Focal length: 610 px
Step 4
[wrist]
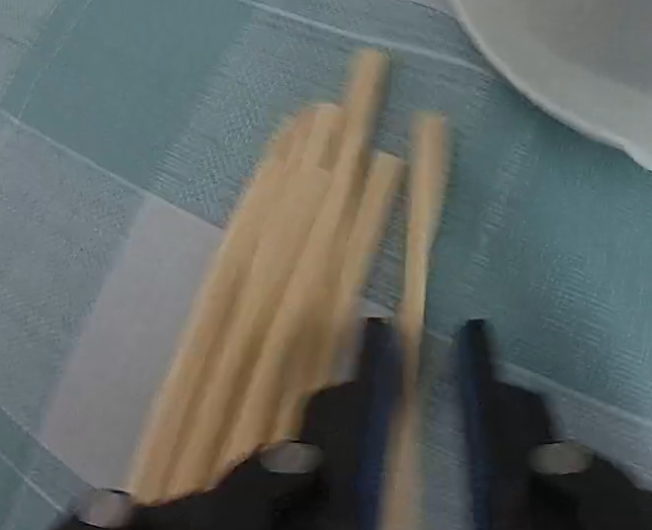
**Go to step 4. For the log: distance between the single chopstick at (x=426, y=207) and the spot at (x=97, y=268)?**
approximately 0.085 m

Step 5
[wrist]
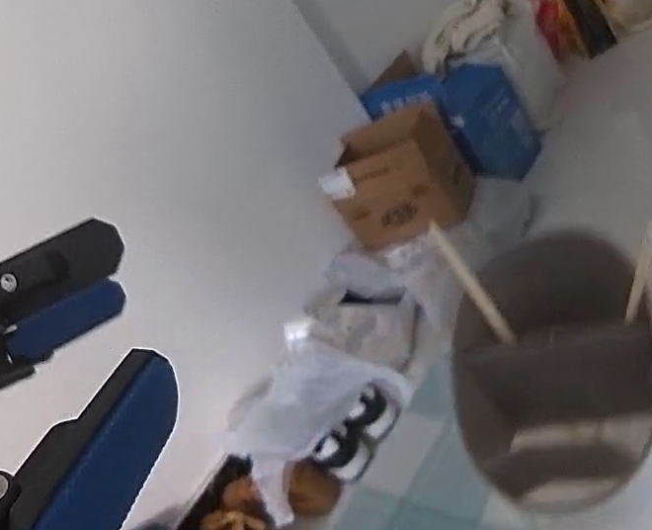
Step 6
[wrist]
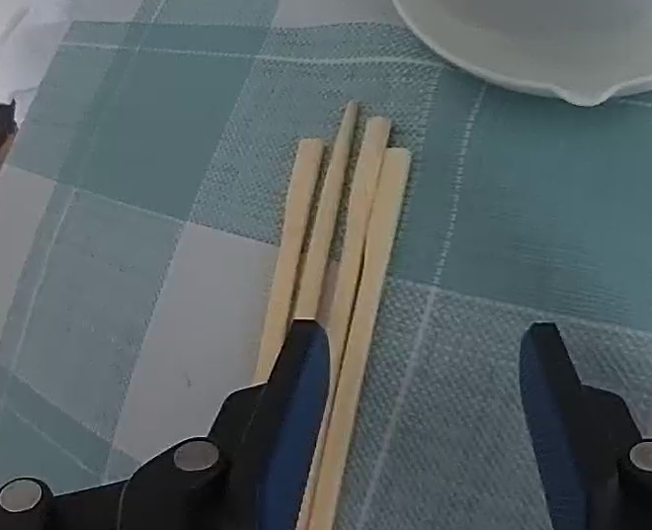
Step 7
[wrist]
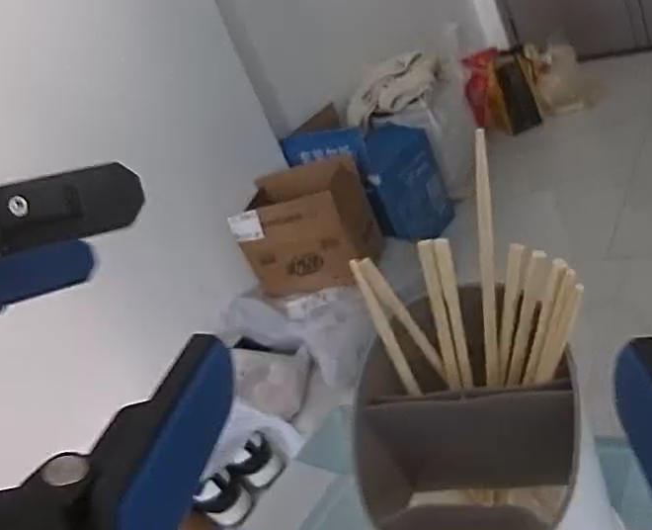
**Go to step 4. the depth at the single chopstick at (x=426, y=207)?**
approximately 0.130 m

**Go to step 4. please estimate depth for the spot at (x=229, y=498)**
approximately 0.076 m

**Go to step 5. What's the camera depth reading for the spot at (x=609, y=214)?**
approximately 1.160 m

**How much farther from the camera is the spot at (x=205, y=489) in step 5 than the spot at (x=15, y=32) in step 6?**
0.402 m

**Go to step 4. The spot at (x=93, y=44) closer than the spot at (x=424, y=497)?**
nope

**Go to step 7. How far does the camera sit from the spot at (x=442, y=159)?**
approximately 1.553 m

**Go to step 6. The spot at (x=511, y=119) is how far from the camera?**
approximately 0.146 m

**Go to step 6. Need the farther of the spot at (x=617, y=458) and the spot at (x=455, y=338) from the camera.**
the spot at (x=455, y=338)

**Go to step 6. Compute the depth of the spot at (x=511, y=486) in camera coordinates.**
approximately 0.124 m

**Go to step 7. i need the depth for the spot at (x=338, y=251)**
approximately 1.238 m

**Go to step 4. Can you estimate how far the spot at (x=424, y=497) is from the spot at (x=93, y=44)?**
approximately 0.152 m

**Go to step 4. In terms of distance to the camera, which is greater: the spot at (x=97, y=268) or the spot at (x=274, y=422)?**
the spot at (x=97, y=268)

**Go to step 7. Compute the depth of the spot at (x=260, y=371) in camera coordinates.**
approximately 1.221 m

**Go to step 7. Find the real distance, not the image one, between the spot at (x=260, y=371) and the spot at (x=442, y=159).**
approximately 0.735 m

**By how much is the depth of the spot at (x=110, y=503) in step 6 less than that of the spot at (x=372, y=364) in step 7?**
0.214 m

